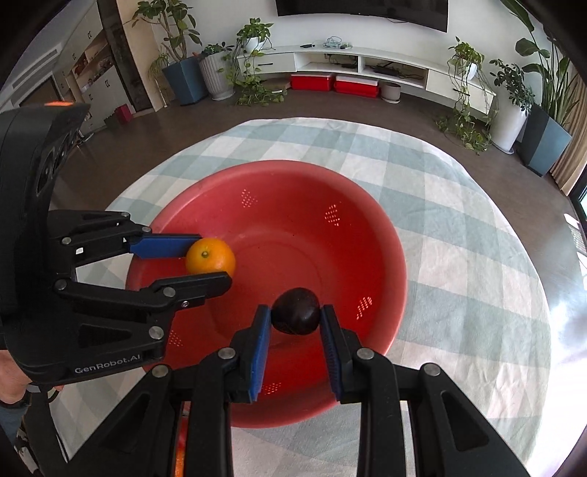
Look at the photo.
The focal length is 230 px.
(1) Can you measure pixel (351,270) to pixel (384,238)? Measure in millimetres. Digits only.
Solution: 40
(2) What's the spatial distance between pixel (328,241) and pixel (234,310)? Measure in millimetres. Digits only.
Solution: 98
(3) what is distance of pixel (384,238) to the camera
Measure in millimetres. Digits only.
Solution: 136
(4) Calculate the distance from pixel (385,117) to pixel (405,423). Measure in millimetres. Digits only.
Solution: 1628
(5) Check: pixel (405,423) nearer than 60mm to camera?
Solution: no
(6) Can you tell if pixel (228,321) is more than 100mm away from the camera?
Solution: yes
